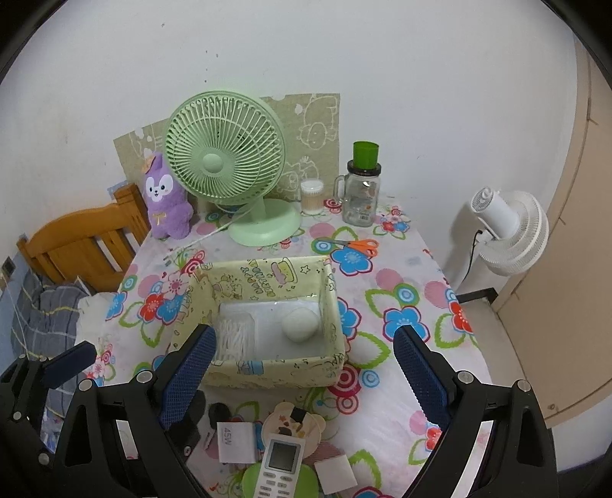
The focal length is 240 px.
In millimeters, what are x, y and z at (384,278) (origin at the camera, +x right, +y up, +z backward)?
(147, -30, -414)

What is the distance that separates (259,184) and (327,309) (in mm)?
232

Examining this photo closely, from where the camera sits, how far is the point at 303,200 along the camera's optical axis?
1.796 ft

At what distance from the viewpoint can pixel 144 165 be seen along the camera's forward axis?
489 mm

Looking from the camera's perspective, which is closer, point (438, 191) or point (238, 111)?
point (238, 111)

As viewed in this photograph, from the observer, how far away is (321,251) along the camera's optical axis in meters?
0.474

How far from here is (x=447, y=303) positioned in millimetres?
363

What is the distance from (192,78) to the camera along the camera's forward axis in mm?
364

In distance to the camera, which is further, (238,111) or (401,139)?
(401,139)

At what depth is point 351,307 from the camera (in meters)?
0.375

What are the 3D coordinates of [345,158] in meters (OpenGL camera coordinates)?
(0.106, 0.266, -0.554)

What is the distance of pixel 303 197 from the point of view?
0.544m

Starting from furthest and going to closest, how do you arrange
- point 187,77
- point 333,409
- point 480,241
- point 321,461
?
point 480,241
point 187,77
point 333,409
point 321,461

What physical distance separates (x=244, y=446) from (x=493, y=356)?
4.427 ft

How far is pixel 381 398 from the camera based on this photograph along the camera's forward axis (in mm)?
266

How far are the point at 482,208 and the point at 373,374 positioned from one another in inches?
21.68

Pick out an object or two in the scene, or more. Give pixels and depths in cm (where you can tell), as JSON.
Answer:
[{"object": "white remote control", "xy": [281, 466]}, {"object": "yellow cartoon-print bin", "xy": [268, 337], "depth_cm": 33.6}]

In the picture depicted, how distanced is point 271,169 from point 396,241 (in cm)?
30.4
